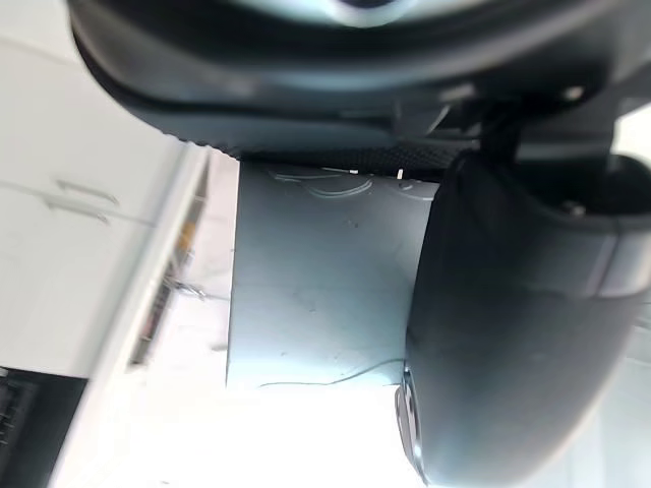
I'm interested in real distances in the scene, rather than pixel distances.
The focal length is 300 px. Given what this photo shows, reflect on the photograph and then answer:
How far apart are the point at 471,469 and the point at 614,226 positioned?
0.191ft

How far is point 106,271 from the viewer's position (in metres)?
0.812

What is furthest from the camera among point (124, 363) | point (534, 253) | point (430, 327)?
point (124, 363)

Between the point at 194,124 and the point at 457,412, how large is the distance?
7.9 cm

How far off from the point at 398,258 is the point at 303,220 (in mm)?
28

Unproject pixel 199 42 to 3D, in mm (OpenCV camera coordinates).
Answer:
(-20, -30, 43)

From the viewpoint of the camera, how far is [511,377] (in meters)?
0.055

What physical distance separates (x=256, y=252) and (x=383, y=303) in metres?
0.037

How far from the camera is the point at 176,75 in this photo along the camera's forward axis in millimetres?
47

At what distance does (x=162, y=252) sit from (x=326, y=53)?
3.093 feet

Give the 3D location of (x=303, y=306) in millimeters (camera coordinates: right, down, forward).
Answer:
(-10, 13, 81)

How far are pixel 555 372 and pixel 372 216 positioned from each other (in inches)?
2.07

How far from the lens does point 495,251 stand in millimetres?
50

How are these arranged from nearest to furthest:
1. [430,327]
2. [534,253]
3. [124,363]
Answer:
[534,253] < [430,327] < [124,363]

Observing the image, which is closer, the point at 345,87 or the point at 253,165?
the point at 345,87

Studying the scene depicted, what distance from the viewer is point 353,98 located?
0.159 feet

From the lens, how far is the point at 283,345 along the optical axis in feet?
0.271

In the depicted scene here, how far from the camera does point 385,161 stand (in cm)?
7.9

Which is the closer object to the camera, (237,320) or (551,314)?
(551,314)

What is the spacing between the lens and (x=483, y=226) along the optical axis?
5.1 cm

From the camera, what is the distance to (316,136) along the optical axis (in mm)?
62

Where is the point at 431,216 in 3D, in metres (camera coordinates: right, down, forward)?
(0.019, -0.009, 0.064)
